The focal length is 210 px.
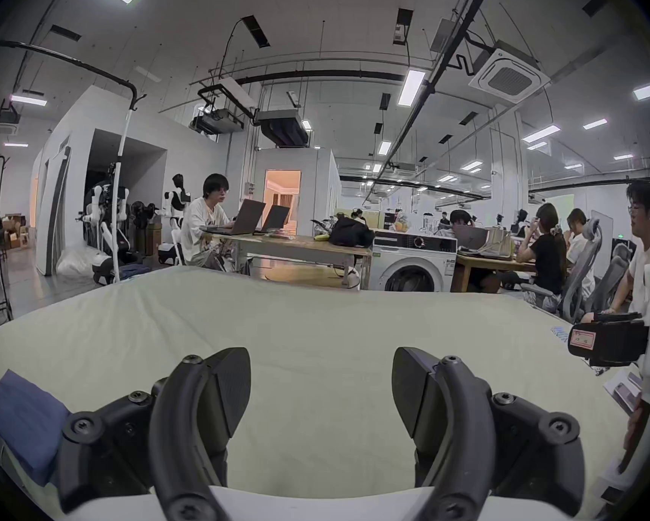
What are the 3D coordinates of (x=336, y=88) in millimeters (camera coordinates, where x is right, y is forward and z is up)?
(382, 5078, 5117)

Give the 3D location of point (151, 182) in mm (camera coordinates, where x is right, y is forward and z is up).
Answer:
(-3845, 3533, 1701)

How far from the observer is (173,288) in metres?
0.685

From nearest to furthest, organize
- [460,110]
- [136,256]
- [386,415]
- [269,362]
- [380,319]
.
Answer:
[386,415]
[269,362]
[380,319]
[136,256]
[460,110]

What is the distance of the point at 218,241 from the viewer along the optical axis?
175.3cm

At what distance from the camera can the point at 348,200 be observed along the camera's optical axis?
791.5cm

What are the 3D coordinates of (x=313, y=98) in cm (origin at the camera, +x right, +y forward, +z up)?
(-32.1, 555.1, 512.6)

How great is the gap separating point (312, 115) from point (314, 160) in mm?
2291

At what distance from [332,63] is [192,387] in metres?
5.755

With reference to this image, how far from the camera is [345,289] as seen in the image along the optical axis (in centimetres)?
100.3

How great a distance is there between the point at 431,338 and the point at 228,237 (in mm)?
1074

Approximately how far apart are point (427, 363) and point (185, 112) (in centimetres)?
671.7

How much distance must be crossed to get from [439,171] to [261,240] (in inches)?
342.18

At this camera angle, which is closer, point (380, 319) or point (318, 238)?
point (380, 319)

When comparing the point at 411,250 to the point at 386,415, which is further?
the point at 411,250

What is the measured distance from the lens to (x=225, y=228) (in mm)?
1194

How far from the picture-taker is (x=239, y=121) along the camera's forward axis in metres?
4.757

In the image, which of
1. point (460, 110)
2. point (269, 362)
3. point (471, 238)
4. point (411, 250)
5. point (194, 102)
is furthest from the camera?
point (460, 110)

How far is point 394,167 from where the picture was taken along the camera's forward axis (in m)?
7.516

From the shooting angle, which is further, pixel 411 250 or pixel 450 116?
pixel 450 116

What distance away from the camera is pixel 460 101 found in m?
4.522

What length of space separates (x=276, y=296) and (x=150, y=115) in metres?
4.884

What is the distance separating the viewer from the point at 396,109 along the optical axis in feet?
19.139
